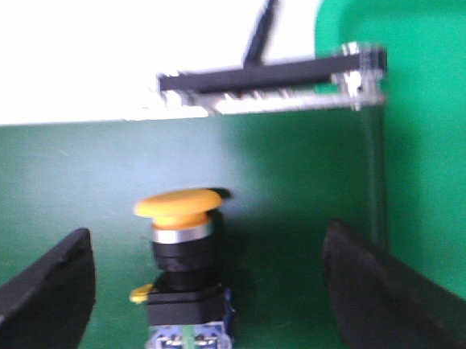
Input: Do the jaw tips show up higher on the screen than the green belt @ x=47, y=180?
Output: no
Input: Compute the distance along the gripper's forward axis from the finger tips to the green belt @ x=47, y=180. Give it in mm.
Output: 83 mm
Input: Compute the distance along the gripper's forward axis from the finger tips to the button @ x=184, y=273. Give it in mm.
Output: 42 mm
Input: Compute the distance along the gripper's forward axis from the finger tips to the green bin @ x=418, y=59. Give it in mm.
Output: 145 mm
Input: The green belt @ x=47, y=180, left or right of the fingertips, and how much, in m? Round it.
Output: 0.08 m to the left
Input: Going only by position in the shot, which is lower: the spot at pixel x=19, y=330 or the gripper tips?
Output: the spot at pixel x=19, y=330
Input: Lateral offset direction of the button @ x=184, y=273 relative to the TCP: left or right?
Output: left
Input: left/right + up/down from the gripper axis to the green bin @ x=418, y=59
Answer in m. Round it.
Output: 0.12 m to the right, 0.04 m up
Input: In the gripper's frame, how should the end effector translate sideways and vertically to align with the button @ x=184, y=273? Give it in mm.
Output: 12 mm to the left, 40 mm down
